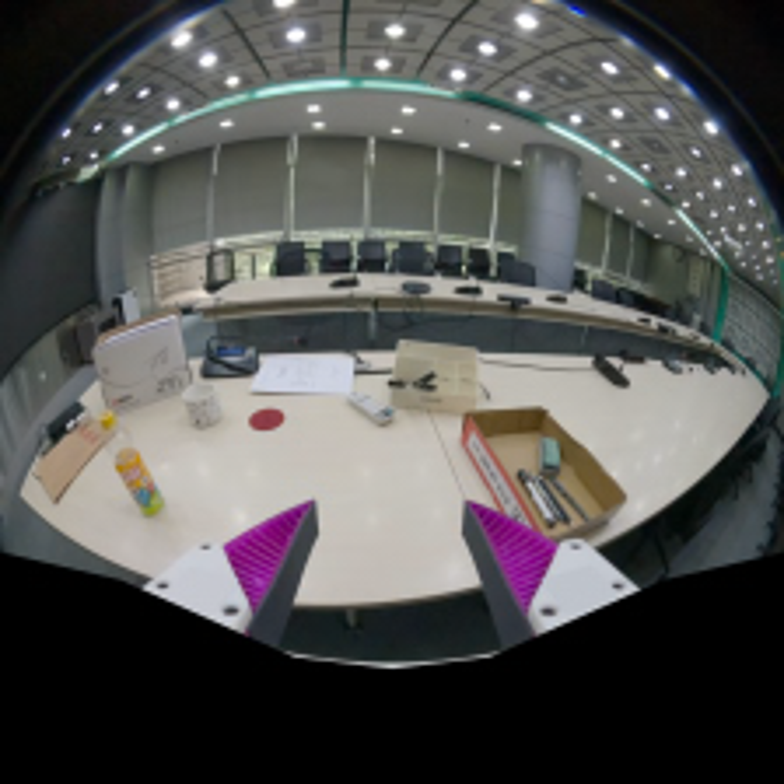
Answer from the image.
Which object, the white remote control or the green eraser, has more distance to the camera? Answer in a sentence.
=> The more distant is the white remote control.
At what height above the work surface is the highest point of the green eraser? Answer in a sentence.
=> It reaches 3.4 cm.
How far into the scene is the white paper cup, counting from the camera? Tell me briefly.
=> 61.1 cm from the camera.
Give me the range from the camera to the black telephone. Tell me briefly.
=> 90.9 cm, roughly.
